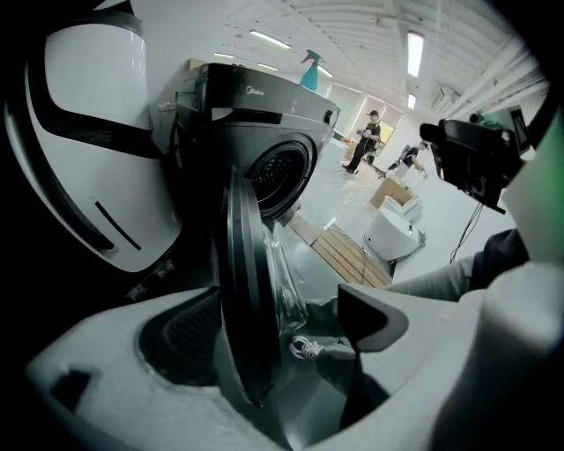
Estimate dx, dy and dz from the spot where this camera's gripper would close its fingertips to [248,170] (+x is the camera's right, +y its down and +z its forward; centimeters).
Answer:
(-11.1, -22.1, 29.3)

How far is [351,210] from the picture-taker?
1995 mm

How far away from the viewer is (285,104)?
290 millimetres

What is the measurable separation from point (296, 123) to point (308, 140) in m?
0.126

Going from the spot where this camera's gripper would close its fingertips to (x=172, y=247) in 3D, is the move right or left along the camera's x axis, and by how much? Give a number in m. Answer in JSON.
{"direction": "left", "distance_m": 0.530}

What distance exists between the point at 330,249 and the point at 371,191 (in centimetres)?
252.1

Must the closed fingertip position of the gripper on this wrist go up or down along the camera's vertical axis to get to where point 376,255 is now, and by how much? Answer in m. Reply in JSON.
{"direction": "down", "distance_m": 0.369}

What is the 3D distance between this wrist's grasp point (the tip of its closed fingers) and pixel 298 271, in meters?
0.788

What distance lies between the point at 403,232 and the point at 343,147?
219.1 cm

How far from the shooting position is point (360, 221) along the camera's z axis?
1.871 meters

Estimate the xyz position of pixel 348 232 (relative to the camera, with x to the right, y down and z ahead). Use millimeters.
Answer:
(870, 133, 1612)

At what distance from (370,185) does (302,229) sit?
3.081m

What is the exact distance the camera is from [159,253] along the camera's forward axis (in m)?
0.434

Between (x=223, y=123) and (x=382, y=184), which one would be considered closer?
(x=223, y=123)

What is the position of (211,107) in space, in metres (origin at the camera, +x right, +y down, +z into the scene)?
(-0.141, -0.231, 0.199)

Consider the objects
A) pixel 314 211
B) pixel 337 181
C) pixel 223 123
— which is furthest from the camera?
pixel 337 181

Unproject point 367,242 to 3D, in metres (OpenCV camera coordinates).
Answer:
(1.158, 0.267, 1.588)

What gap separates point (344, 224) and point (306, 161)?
54.45 inches

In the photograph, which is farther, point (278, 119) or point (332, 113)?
point (332, 113)

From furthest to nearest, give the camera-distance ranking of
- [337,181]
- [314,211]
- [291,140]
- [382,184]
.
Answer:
[337,181] → [382,184] → [314,211] → [291,140]

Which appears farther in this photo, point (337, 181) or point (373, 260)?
point (337, 181)

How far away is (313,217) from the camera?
1674mm

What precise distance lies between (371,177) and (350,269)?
3.662 meters

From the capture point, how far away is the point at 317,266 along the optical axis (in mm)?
910

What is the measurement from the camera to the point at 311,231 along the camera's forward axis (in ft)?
3.647

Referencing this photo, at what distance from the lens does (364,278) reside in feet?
3.415

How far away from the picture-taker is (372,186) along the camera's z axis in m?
3.037
